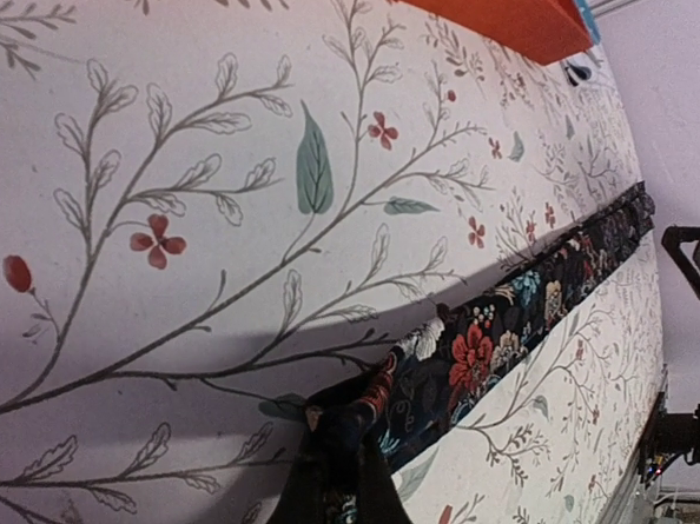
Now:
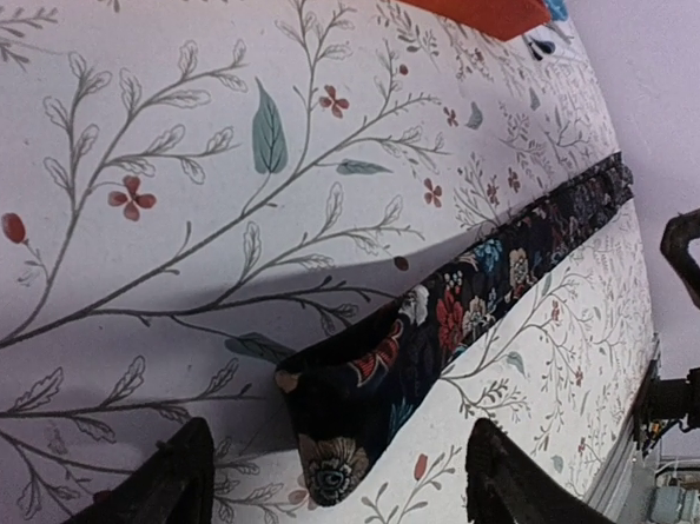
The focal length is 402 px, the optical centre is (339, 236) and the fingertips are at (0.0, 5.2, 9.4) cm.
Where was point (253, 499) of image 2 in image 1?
out of view
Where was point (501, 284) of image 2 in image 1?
[536, 318]
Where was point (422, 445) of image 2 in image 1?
[448, 496]
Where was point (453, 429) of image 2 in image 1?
[478, 478]
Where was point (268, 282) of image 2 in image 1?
[307, 337]
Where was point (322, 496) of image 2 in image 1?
out of view
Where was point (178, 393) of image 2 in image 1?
[207, 461]
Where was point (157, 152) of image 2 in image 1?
[188, 186]
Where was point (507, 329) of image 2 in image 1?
[536, 372]
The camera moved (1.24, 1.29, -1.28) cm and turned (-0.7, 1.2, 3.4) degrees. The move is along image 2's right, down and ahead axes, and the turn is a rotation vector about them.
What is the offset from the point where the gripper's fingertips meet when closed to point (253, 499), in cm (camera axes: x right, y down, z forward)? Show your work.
In image 1: out of view, so can't triangulate
Depth by eye ≈ 9.9 cm
Right of the camera ≈ -2.5 cm
Down from the camera ≈ 7.8 cm
From the fingertips = (right, down, depth) - fingertips = (-2.5, 7.8, 9.9) - (0.0, 5.2, 9.4) = (-2.5, 2.6, 0.5) cm
Would closing now pinch that exact spot? no
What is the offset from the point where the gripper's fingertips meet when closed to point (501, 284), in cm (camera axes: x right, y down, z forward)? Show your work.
In image 1: (536, 318)
Lens distortion: too large to triangulate
Depth by eye ≈ 17.8 cm
Right of the camera ≈ 7.6 cm
Down from the camera ≈ 2.2 cm
From the fingertips = (right, down, depth) - fingertips = (7.6, 2.2, 17.8) - (0.0, 5.2, 9.4) = (7.6, -3.0, 8.4) cm
Would closing now pinch that exact spot? no
